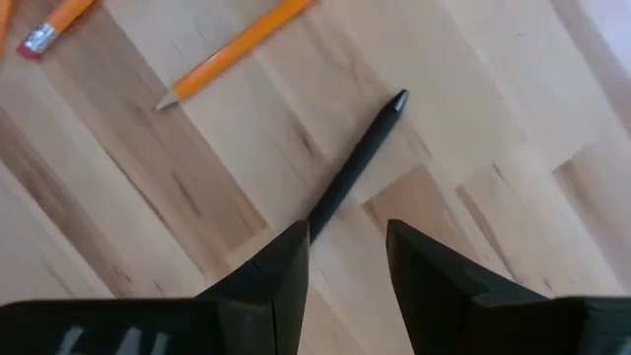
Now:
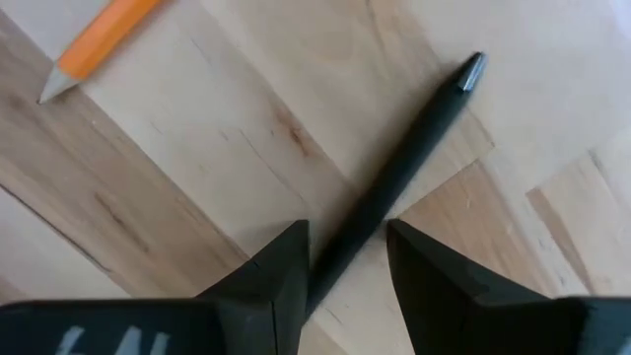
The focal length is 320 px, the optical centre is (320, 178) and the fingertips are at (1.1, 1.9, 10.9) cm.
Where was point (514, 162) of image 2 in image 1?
[444, 166]
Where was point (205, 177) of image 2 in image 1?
[246, 165]
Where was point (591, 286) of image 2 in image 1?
[506, 262]
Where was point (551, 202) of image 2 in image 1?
[472, 196]
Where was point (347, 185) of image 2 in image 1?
[330, 169]
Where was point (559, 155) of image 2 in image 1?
[472, 163]
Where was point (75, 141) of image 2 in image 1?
[168, 136]
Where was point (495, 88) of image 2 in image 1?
[422, 114]
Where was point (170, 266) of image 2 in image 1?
[213, 228]
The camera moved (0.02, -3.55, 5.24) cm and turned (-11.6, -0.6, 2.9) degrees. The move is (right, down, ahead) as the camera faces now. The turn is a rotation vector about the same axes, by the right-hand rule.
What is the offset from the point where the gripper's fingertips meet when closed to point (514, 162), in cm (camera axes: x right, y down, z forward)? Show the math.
In image 1: (444, 166)
Lens distortion: small
Without the rotation = (444, 166) rotated by (11.6, 0.6, -2.9) degrees = (449, 93)
Parallax in y = 93 - 162 = -69 px
Pixels from centre = 93 - 178 = -85 px
Depth = (focal length * move down - pixels from centre * move ahead) / parallax = (320 * (-3.55) - (-85) * 5.24) / (-69) = (-1136 - (-445.4)) / (-69) = -690.6 / (-69) = 10.0 cm
Right of the camera = (x - centre x) * depth / focal length = (514 - 320) * 10.0 / 320 = 6.1 cm
Down from the camera = (y - centre y) * depth / focal length = (162 - 178) * 10.0 / 320 = -0.5 cm
Offset = (right, down, depth) - fingertips = (6.1, -0.5, 10.0) - (1.1, 1.9, 10.9) = (5.0, -2.4, -0.9) cm
Between the fingers? no
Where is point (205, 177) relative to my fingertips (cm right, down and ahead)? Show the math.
In image 1: (246, 165)
Lens distortion: small
Without the rotation = (246, 165) rotated by (11.6, 0.6, -2.9) degrees = (245, 103)
Parallax in y = 103 - 177 = -74 px
Pixels from centre = 103 - 178 = -75 px
Depth = (focal length * move down - pixels from centre * move ahead) / parallax = (320 * (-3.55) - (-75) * 5.24) / (-74) = (-1136 - (-393)) / (-74) = -743 / (-74) = 10.0 cm
Right of the camera = (x - centre x) * depth / focal length = (205 - 320) * 10.0 / 320 = -3.6 cm
Down from the camera = (y - centre y) * depth / focal length = (177 - 178) * 10.0 / 320 = 0.0 cm
Offset = (right, down, depth) - fingertips = (-3.6, 0.0, 10.0) - (1.1, 1.9, 10.9) = (-4.7, -1.9, -0.9) cm
Between the fingers? no
